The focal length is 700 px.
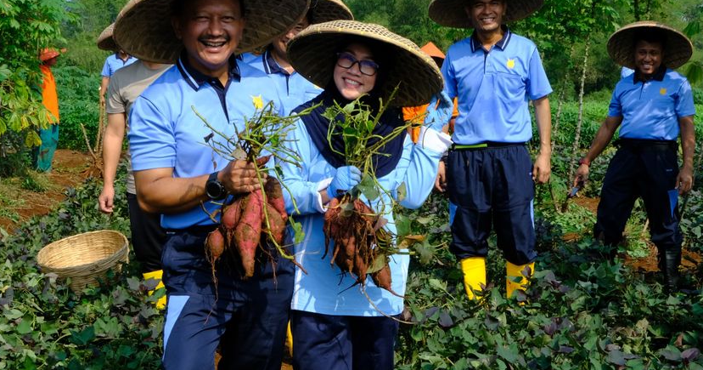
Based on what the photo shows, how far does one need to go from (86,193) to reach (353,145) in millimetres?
5992

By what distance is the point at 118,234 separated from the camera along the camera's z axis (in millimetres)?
5314

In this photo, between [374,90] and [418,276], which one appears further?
[418,276]

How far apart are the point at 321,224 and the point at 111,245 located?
3325 millimetres

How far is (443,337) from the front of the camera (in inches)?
152

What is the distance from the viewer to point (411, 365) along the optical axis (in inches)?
146

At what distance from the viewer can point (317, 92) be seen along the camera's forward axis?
391 cm

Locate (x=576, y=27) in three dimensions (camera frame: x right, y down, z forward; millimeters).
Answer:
(2476, -1725, 7780)

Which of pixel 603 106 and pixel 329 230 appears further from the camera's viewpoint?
pixel 603 106

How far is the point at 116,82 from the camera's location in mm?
4319

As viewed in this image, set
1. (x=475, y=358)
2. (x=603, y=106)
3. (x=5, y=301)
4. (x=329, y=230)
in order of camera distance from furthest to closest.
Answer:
(x=603, y=106) → (x=5, y=301) → (x=475, y=358) → (x=329, y=230)

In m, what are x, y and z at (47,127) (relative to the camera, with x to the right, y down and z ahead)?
(-3.79, -0.72, 8.73)

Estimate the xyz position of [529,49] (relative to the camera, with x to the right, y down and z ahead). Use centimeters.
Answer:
(115, -87, 456)

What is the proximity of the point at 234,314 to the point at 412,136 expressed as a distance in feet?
3.08

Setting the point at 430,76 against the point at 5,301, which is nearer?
the point at 430,76

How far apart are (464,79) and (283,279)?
8.02ft

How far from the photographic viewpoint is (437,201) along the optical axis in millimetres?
7369

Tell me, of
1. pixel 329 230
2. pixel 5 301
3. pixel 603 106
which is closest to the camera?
pixel 329 230

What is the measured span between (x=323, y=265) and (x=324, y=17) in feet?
8.26

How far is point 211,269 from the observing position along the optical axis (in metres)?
2.41

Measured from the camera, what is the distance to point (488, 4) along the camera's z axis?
4594 millimetres

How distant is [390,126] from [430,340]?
1.63 m

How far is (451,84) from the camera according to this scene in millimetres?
4677
